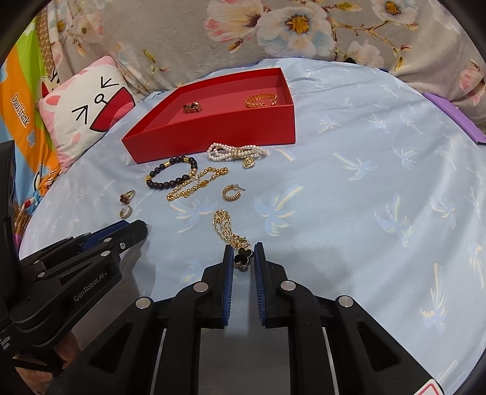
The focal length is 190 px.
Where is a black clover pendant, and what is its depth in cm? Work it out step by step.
Position in the image: (243, 258)
Endpoints: (238, 268), (248, 249)
Span in pixels = √((248 − 238)² + (268 − 249)²) = 21 px
Real span ≈ 1.5 cm
Depth = focal length × real span / span in pixels = 190 × 1.5 / 21 = 13.6 cm
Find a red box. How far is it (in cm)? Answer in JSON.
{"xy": [167, 132], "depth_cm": 21.2}
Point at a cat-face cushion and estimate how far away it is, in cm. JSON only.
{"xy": [100, 108], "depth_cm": 41.0}
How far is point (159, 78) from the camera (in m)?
0.512
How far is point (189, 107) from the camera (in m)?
0.347
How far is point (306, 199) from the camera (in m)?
0.156
